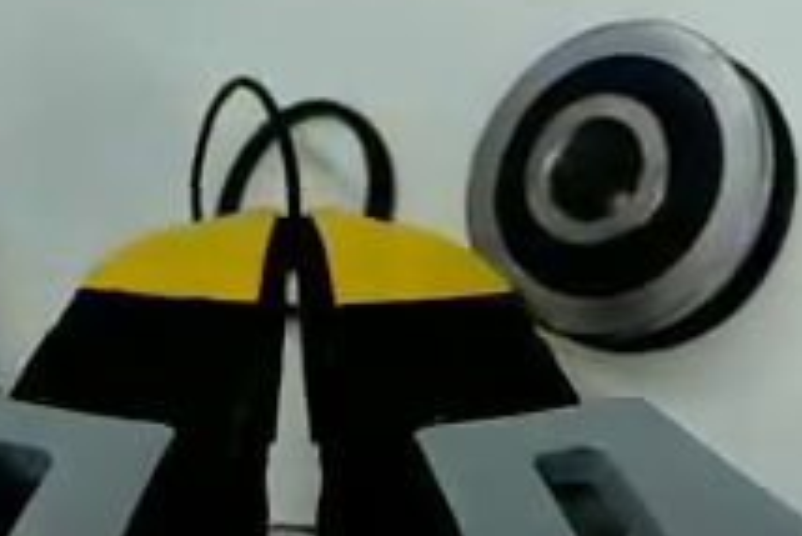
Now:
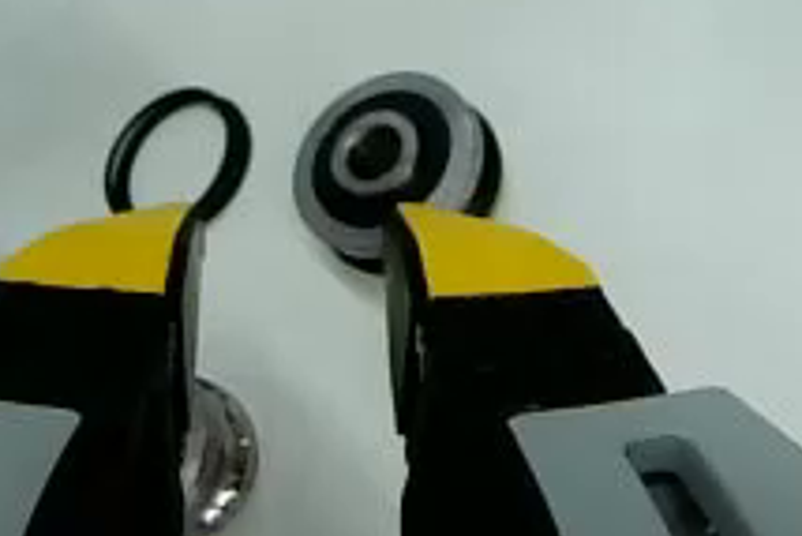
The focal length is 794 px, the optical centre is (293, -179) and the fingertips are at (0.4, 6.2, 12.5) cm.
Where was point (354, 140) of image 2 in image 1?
[557, 152]
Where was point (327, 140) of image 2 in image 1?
[513, 156]
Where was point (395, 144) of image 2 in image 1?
[629, 148]
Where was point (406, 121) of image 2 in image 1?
[639, 107]
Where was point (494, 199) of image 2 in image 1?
[792, 203]
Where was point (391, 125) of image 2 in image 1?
[615, 117]
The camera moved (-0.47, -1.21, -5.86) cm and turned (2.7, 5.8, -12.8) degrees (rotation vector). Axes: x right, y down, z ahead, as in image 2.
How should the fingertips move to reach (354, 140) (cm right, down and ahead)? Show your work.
In image 1: (557, 152)
Lens distortion: large, but it mostly cancels out here
With the camera's turn undone = (557, 152) rotated by (-2.7, -5.8, 12.8) degrees = (393, 230)
Disparity in y = 230 - 140 = 90 px
Pixels from centre = 230 - (-179) = 409 px
Depth = (focal length * move down - pixels from centre * move ahead) / disparity = (794 * (-1.21) - 409 * (-5.86)) / 90 = (-960.74 - (-2396.74)) / 90 = 1436 / 90 = 16.0 cm
Right of the camera ≈ 1.3 cm
Down from the camera ≈ 6.8 cm
From the fingertips = (right, down, depth) - fingertips = (1.3, 6.8, 16.0) - (0.4, 6.2, 12.5) = (0.9, 0.6, 3.5) cm
Between the fingers? no
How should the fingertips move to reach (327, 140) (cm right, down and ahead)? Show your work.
In image 1: (513, 156)
Lens distortion: large, but it mostly cancels out here
With the camera's turn undone = (513, 156) rotated by (-2.7, -5.8, 12.8) degrees = (350, 226)
Disparity in y = 226 - 140 = 86 px
Pixels from centre = 226 - (-179) = 405 px
Depth = (focal length * move down - pixels from centre * move ahead) / disparity = (794 * (-1.21) - 405 * (-5.86)) / 86 = (-960.74 - (-2373.3)) / 86 = 1412.56 / 86 = 16.4 cm
Right of the camera ≈ 0.8 cm
Down from the camera ≈ 7.0 cm
From the fingertips = (right, down, depth) - fingertips = (0.8, 7.0, 16.4) - (0.4, 6.2, 12.5) = (0.4, 0.8, 3.9) cm
Between the fingers? no
